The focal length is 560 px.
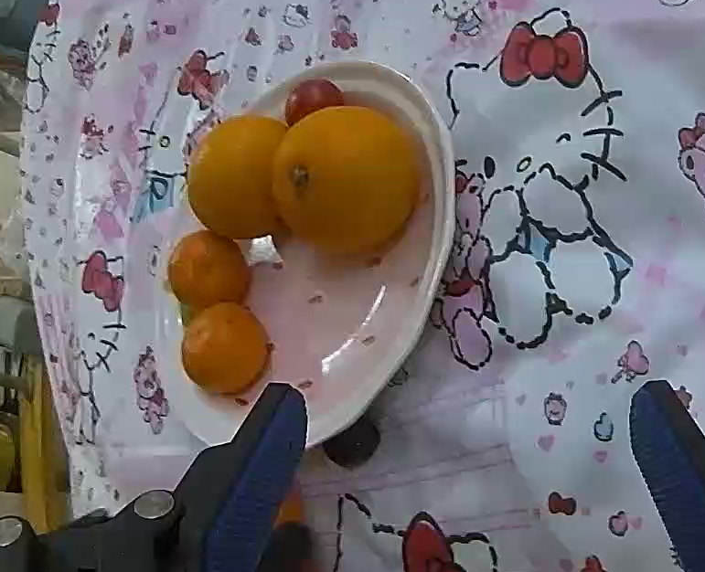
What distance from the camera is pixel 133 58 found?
45.6 cm

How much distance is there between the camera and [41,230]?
0.494 m

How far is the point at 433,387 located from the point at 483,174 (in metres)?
0.087

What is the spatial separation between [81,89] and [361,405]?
0.464 metres

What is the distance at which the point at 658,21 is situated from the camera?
167mm

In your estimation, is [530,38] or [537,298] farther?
[530,38]

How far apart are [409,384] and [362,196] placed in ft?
0.245

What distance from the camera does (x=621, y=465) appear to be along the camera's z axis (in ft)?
0.497

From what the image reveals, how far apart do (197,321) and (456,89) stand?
16.5cm

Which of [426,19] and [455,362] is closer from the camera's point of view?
[455,362]

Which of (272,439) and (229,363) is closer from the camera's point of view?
(272,439)

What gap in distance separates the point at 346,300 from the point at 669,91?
0.163 m

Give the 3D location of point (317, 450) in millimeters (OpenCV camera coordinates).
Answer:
(-17, 73, 245)

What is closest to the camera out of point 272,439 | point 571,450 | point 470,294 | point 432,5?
point 272,439

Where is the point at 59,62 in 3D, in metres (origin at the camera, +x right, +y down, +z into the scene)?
(-0.307, -0.213, 0.484)

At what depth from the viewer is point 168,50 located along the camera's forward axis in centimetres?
43.6

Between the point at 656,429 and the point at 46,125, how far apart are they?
57.2 centimetres

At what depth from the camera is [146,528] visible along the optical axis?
0.251 feet

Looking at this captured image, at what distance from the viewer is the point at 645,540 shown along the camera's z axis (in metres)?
0.139

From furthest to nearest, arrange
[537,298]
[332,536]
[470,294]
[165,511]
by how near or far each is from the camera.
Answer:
[332,536] → [470,294] → [537,298] → [165,511]

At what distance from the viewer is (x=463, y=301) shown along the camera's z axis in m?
0.207

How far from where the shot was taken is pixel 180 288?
0.288 m

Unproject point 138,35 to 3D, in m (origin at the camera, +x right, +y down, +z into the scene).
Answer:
(-0.207, -0.222, 0.458)
